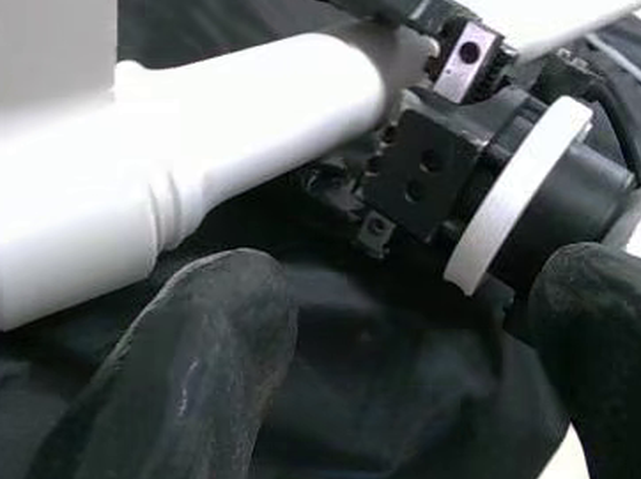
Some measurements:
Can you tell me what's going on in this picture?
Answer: Two dark, rounded gripper fingers reach in from the bottom over black fabric, with a ridged white tube and a black mechanical assembly with a pale ring beyond them.
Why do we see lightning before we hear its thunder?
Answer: Light travels through air much faster than sound does.
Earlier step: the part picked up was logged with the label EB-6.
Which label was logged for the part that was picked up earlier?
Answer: The part was logged with the label EB-6.
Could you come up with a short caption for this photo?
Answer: A thick white tube and black mechanical parts over dark fabric.
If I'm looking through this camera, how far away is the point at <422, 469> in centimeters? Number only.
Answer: 20.0
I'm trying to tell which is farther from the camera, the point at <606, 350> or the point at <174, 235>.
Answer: point at <174, 235>
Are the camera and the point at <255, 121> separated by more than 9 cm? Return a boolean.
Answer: true
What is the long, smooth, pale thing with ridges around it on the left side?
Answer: A white cylindrical tube or post
